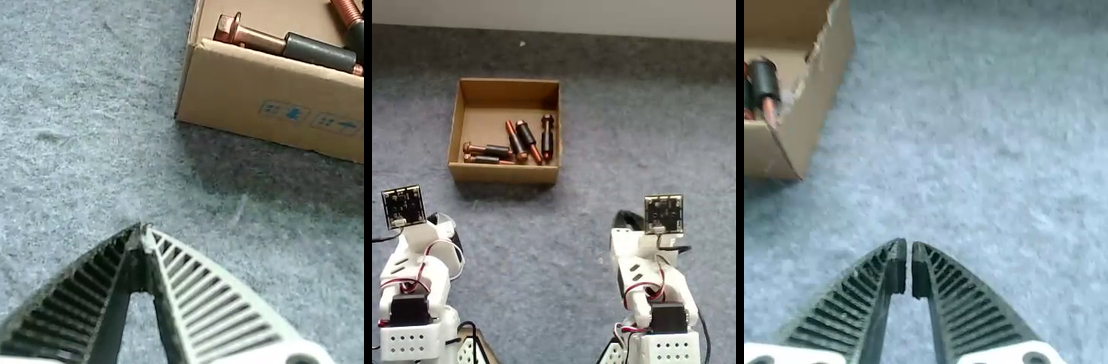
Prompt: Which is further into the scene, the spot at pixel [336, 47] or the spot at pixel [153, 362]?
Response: the spot at pixel [336, 47]

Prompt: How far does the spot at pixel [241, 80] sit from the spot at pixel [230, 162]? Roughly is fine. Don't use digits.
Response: four centimetres

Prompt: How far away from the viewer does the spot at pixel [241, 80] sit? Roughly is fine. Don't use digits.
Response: sixteen centimetres

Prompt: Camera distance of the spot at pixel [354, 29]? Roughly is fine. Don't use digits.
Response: twenty-two centimetres

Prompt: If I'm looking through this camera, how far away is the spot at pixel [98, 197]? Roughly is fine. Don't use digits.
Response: eighteen centimetres

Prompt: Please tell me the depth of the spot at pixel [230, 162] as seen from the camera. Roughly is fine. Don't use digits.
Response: nineteen centimetres

